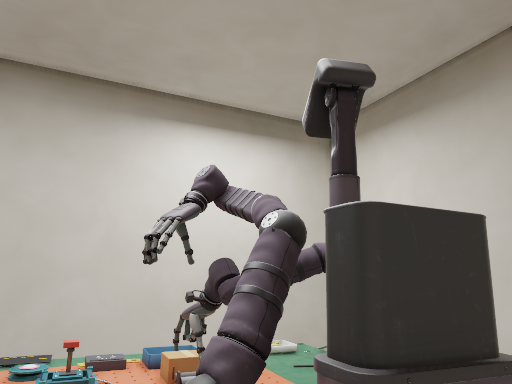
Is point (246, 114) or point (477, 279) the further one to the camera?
point (246, 114)

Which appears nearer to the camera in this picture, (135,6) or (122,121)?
(135,6)

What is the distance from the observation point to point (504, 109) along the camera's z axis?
2.278 m

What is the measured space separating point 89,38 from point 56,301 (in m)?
1.759

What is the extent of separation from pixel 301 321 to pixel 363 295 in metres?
3.143

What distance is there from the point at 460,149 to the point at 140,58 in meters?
2.241

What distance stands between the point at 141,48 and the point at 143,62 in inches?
7.16

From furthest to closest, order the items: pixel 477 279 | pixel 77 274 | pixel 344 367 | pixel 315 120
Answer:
pixel 77 274
pixel 315 120
pixel 477 279
pixel 344 367

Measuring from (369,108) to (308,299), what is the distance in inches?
69.25

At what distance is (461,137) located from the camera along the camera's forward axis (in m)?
2.520

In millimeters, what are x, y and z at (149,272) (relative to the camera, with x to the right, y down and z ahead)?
(-801, 606, 2933)

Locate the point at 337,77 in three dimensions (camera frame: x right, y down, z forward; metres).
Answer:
(0.138, -0.193, 0.659)

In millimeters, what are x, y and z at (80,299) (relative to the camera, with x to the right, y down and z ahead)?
(-1218, 746, 2707)

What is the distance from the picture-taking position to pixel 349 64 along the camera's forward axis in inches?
26.78

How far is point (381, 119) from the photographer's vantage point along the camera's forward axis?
3226mm

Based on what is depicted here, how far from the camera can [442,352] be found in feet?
1.486

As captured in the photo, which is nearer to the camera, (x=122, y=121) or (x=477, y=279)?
(x=477, y=279)

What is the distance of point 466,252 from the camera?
0.500 m

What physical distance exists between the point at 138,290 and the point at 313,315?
5.049ft

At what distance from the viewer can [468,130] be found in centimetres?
247.9

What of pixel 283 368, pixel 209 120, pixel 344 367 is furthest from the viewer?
pixel 209 120

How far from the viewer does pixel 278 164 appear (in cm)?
358.3

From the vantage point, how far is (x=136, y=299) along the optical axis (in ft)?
9.384
